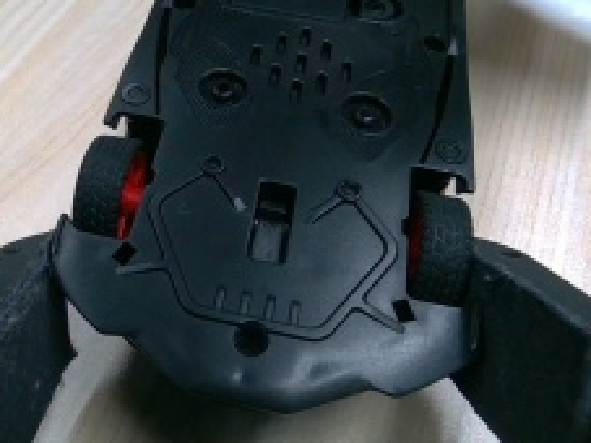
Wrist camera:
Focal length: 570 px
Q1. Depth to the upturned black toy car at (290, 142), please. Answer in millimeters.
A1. Maybe 90 millimeters.

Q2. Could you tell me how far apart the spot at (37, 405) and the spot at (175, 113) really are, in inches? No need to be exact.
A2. approx 2 inches

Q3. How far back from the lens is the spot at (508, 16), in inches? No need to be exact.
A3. Roughly 7 inches from the viewpoint.

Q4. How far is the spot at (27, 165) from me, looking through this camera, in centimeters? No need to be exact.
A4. I'd estimate 14 centimeters.

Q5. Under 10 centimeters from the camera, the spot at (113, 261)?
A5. Yes.

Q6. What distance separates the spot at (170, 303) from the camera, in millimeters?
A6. Close to 77 millimeters.

